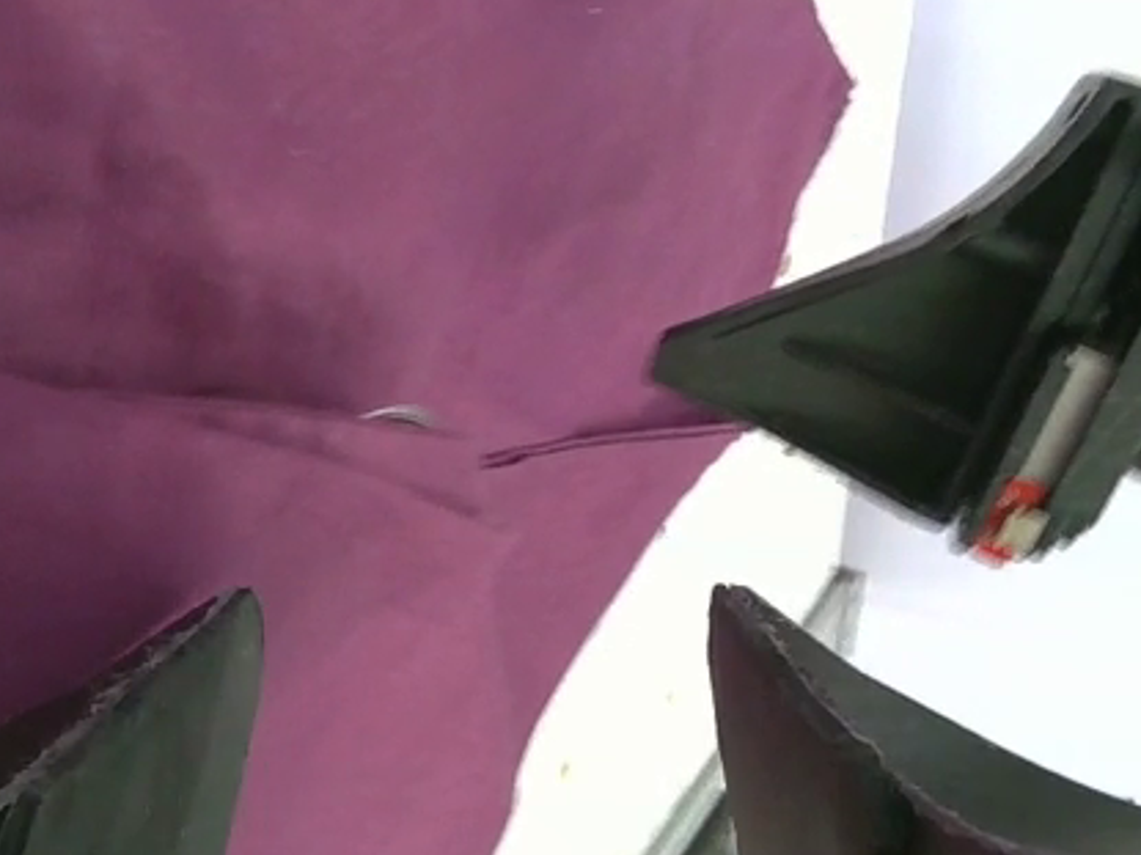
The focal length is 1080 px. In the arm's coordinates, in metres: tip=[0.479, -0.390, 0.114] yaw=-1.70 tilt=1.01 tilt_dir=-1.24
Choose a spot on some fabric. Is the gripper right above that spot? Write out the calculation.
Fabric: at (138, 119)
Where the gripper would land: (231, 487)
Offset right in the picture ≈ 0.019 m, ignoring height (the point only appears left of the landing spot because of the viewpoint)
Offset up in the picture ≈ 0.052 m
Picture right, in the arm's axes = (cos(yaw), sin(yaw)) = (cos(-1.70), sin(-1.70)) = (-0.129, -0.992)
Picture up, in the arm's axes = (-sin(yaw), cos(yaw)) = (0.992, -0.129)
Move = offset right * picture right + offset up * picture up = 0.019 * (-0.129, -0.992) + 0.052 * (0.992, -0.129) = (0.049, -0.026) m
Target = tip + move = (0.479, -0.390) + (0.049, -0.026) = (0.528, -0.416) m
Distance to move = sqrt(0.049^2 + (-0.026)^2) = 0.055 m
Lined up (within 0.02 m)? 0.055 >= 0.02, so no
